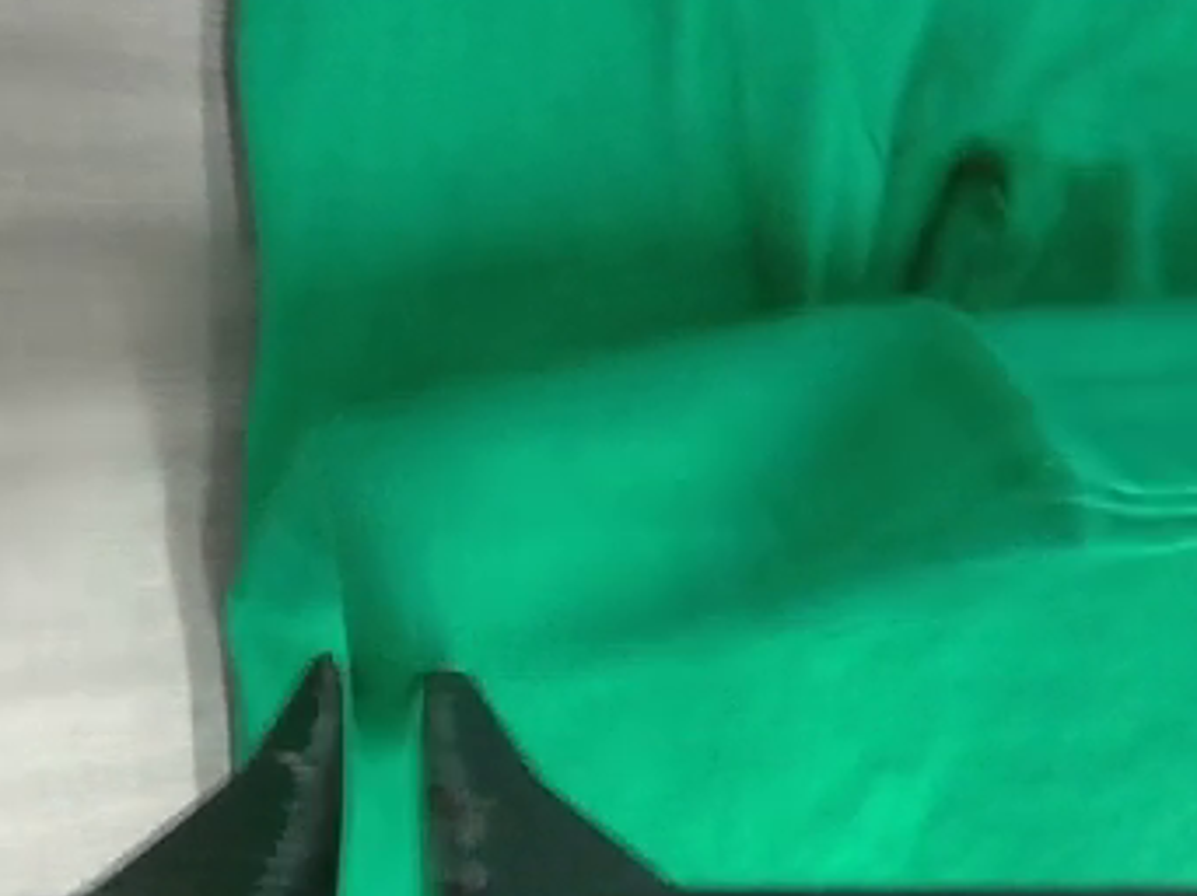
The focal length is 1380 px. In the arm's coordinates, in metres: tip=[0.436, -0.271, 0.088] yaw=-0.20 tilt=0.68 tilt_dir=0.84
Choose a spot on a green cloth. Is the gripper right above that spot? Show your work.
Green cloth: at (810, 96)
Spot straight below the gripper: (221, 509)
Offset right in the image ~ 0.093 m
Offset up in the image ~ 0.061 m
Image right, in the arm's axes = (cos(yaw), sin(yaw)) = (cos(-0.20), sin(-0.20)) = (0.980, -0.199)
Image up, in the arm's axes = (-sin(yaw), cos(yaw)) = (0.199, 0.980)
Move = offset right * image right + offset up * image up = 0.093 * (0.980, -0.199) + 0.061 * (0.199, 0.980) = (0.103, 0.041) m
Goal = tip + move = (0.436, -0.271) + (0.103, 0.041) = (0.539, -0.230) m
Length of the move = sqrt(0.103**2 + 0.041**2) = 0.111 m
Lined up (within 0.02 m)? 0.111 >= 0.02, so no
